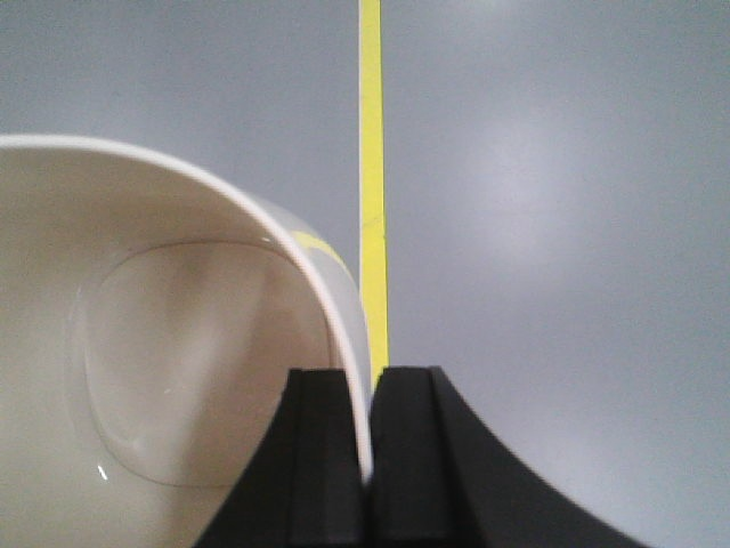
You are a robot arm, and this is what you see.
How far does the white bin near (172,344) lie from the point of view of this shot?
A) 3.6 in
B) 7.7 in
B
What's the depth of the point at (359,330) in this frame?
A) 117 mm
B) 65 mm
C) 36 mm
A
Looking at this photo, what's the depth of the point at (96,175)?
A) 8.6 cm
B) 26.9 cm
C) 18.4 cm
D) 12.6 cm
D
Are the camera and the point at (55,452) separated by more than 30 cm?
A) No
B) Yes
A
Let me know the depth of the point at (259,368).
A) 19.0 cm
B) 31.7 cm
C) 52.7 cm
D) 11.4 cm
A
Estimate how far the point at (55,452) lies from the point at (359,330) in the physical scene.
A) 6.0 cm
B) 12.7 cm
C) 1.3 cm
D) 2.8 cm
B
